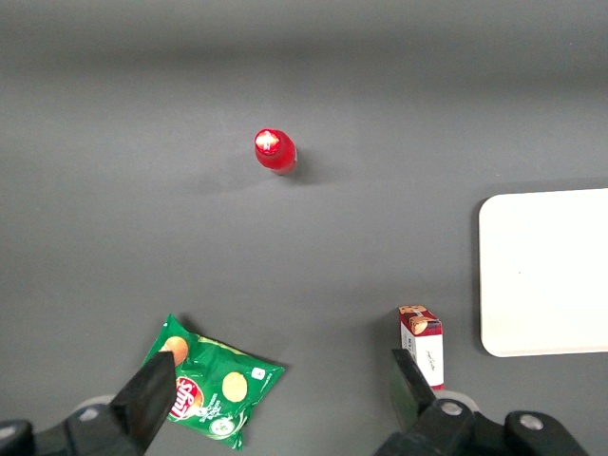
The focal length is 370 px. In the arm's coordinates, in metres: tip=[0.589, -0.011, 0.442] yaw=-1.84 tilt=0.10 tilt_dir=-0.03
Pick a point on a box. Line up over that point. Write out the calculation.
Box: at (423, 345)
Going straight down, the gripper lands at: (304, 246)
Offset right in the image ≈ 0.170 m
Offset up in the image ≈ -0.134 m
Image right, in the arm's axes = (cos(yaw), sin(yaw)) = (cos(-1.84), sin(-1.84)) = (-0.266, -0.964)
Image up, in the arm's axes = (-sin(yaw), cos(yaw)) = (0.964, -0.266)
Move = offset right · image right + offset up · image up = 0.170 · (-0.266, -0.964) + (-0.134) · (0.964, -0.266) = (-0.174, -0.128) m
New position = tip + move = (0.589, -0.011) + (-0.174, -0.128) = (0.415, -0.139) m
Distance to move = √((-0.174)² + (-0.128)²) = 0.216 m
Lined up before the move (within 0.02 m)? 0.216 ≥ 0.02, so no
